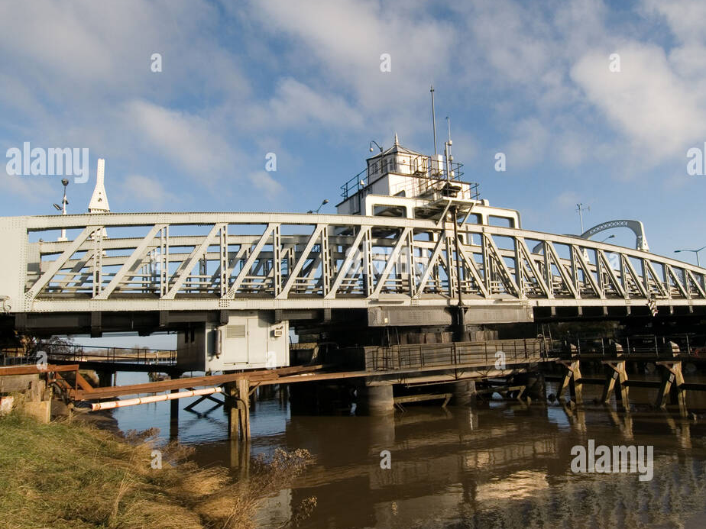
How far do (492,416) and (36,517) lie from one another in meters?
22.9

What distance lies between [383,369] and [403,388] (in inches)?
238

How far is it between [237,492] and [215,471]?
3.33m

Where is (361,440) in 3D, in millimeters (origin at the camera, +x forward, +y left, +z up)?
(20768, -398, -7836)

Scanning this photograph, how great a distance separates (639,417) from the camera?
2240 centimetres

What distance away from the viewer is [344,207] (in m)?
41.1

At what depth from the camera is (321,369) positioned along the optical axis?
26.9 meters

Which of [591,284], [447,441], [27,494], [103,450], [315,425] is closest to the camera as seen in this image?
[27,494]

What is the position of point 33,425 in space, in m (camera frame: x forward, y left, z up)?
(14.00, 9.06, -4.63)

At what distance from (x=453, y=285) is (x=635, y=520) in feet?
67.1

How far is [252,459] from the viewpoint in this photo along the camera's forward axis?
1816 centimetres

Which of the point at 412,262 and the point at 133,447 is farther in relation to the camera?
the point at 412,262

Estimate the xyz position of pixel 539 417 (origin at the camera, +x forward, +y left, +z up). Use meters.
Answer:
(24.76, -10.19, -8.31)

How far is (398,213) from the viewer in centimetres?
3627

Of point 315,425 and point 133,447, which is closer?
point 133,447

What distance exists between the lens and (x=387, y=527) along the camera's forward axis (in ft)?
34.8

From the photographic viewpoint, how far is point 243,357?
24.4 meters

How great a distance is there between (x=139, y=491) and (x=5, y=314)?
14985 millimetres

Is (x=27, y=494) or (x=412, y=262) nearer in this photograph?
(x=27, y=494)

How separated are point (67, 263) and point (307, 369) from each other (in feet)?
40.1

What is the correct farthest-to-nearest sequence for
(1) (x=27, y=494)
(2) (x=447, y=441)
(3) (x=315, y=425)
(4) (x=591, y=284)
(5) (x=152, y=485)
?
(4) (x=591, y=284) → (3) (x=315, y=425) → (2) (x=447, y=441) → (5) (x=152, y=485) → (1) (x=27, y=494)

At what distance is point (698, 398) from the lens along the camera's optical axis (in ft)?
90.5

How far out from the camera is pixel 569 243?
3540 centimetres
